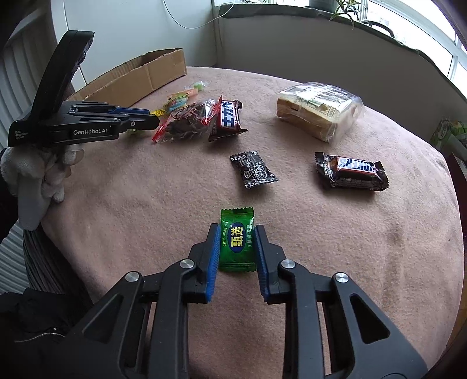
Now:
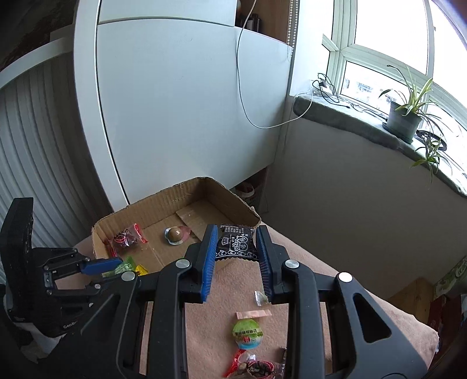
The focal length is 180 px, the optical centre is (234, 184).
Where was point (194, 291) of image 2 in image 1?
on the gripper
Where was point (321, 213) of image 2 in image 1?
hidden
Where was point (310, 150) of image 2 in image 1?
[243, 40]
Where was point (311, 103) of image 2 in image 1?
[233, 5]
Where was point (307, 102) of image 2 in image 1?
[229, 5]
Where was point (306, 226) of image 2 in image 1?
hidden
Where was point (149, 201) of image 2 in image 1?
[105, 76]
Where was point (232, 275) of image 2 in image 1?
[167, 88]
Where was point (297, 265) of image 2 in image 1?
on the gripper
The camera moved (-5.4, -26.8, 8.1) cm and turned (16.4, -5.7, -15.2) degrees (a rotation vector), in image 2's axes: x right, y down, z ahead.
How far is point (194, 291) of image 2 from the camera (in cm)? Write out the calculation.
Same point in image 1: it moves with the camera, so can't triangulate
Estimated depth ≈ 6.7 cm
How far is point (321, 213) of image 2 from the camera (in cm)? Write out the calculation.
Same point in image 1: hidden, so can't triangulate
Estimated depth ≈ 72.1 cm
